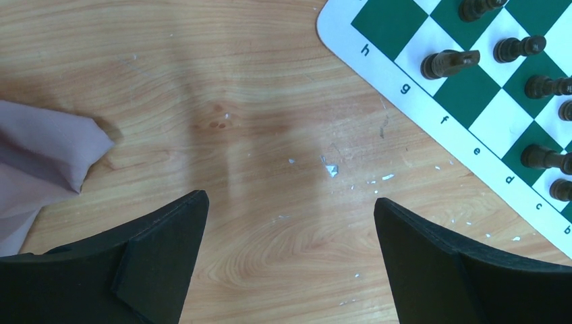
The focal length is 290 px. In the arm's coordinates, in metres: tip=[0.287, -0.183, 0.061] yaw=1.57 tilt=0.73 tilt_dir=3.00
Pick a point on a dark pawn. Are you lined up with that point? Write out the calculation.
Dark pawn: at (511, 48)
Going straight down, the gripper lands at: (281, 180)
Offset right in the image ≈ 0.147 m
Offset up in the image ≈ 0.089 m
Image right, in the arm's axes = (cos(yaw), sin(yaw)) = (cos(1.57), sin(1.57)) = (0.001, 1.000)
Image up, in the arm's axes = (-sin(yaw), cos(yaw)) = (-1.000, 0.001)
Move = offset right × image right + offset up × image up = 0.147 × (0.001, 1.000) + 0.089 × (-1.000, 0.001) = (-0.089, 0.147) m
Goal = tip + move = (0.287, -0.183) + (-0.089, 0.147) = (0.198, -0.036) m
Distance to move = √((-0.089)² + 0.147²) = 0.172 m
Lined up (within 0.02 m)? 0.172 ≥ 0.02, so no
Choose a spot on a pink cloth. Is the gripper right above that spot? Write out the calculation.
Pink cloth: at (54, 142)
Going straight down, the gripper lands at: (281, 180)
Offset right in the image ≈ -0.130 m
Offset up in the image ≈ 0.027 m
Image right, in the arm's axes = (cos(yaw), sin(yaw)) = (cos(1.57), sin(1.57)) = (0.001, 1.000)
Image up, in the arm's axes = (-sin(yaw), cos(yaw)) = (-1.000, 0.001)
Move = offset right × image right + offset up × image up = -0.130 × (0.001, 1.000) + 0.027 × (-1.000, 0.001) = (-0.027, -0.130) m
Goal = tip + move = (0.287, -0.183) + (-0.027, -0.130) = (0.260, -0.313) m
Distance to move = √((-0.027)² + (-0.130)²) = 0.133 m
Lined up (within 0.02 m)? 0.133 ≥ 0.02, so no
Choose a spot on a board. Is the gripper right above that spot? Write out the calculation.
Board: at (471, 108)
Going straight down, the gripper lands at: (281, 180)
Offset right in the image ≈ 0.133 m
Offset up in the image ≈ 0.051 m
Image right, in the arm's axes = (cos(yaw), sin(yaw)) = (cos(1.57), sin(1.57)) = (0.001, 1.000)
Image up, in the arm's axes = (-sin(yaw), cos(yaw)) = (-1.000, 0.001)
Move = offset right × image right + offset up × image up = 0.133 × (0.001, 1.000) + 0.051 × (-1.000, 0.001) = (-0.051, 0.133) m
Goal = tip + move = (0.287, -0.183) + (-0.051, 0.133) = (0.236, -0.050) m
Distance to move = √((-0.051)² + 0.133²) = 0.142 m
Lined up (within 0.02 m)? 0.142 ≥ 0.02, so no
